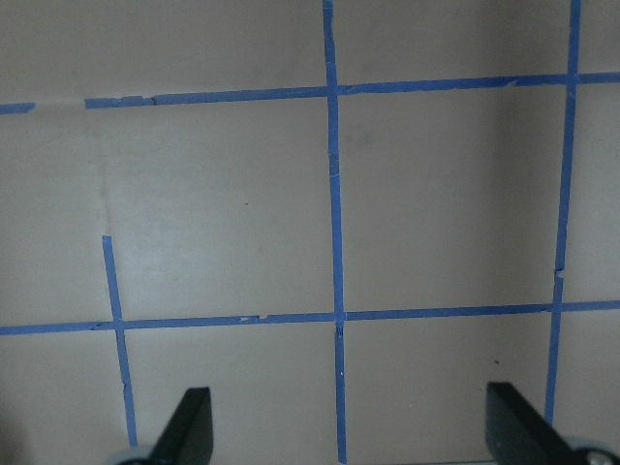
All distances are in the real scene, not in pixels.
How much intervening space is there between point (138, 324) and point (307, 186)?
9.62 inches

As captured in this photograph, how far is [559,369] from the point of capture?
509 mm

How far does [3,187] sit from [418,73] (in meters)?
0.45

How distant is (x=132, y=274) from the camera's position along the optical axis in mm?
491

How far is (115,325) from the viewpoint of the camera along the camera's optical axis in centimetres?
50.4

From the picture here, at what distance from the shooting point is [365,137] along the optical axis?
45.8 cm

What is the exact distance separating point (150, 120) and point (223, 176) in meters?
0.09

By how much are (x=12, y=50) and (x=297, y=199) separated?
12.60 inches

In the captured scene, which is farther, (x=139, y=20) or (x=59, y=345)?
(x=59, y=345)

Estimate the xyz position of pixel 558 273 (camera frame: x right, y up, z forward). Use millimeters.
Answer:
(265, -44, 485)

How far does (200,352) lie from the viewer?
509 millimetres

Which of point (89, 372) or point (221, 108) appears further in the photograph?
point (89, 372)

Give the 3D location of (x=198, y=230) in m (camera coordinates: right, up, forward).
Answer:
(-0.121, 0.003, 0.480)

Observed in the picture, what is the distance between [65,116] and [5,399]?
33.9 centimetres

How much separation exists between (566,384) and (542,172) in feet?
0.81

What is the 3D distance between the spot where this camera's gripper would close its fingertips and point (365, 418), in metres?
0.40

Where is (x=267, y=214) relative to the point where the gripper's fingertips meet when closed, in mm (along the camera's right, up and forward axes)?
(-58, 77, 316)

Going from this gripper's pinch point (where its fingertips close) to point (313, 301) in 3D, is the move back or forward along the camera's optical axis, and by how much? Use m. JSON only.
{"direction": "forward", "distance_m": 0.335}

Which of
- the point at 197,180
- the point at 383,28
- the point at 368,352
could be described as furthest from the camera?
the point at 368,352

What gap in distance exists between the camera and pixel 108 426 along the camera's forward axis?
1.742 feet

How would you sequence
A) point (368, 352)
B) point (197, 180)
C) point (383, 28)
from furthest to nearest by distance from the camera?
1. point (368, 352)
2. point (197, 180)
3. point (383, 28)

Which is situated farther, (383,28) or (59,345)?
(59,345)

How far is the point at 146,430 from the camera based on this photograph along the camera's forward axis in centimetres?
53.1

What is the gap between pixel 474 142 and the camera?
45.8 centimetres

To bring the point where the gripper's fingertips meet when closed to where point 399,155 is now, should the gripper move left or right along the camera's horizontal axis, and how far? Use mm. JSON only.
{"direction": "right", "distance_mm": 78}

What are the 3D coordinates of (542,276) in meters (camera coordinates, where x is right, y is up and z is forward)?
(0.248, -0.048, 0.487)

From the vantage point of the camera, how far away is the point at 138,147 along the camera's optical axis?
0.46 meters
